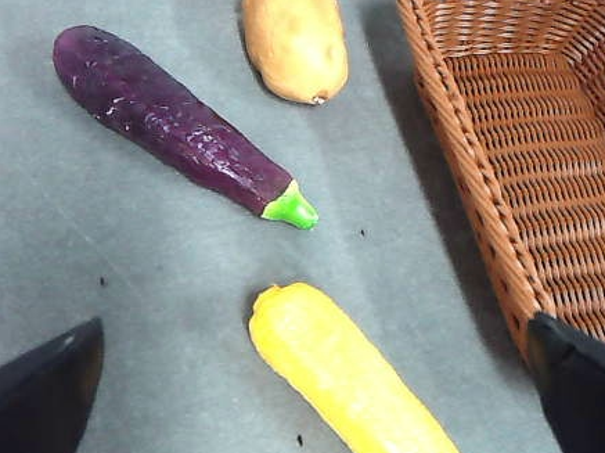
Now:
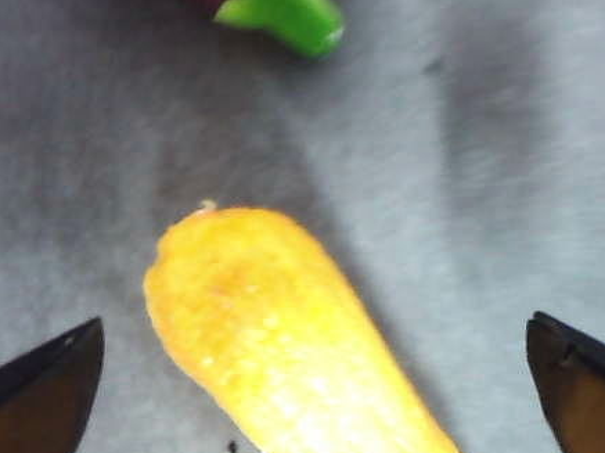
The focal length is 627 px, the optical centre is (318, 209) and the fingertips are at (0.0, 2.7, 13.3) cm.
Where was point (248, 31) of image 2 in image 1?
[277, 220]
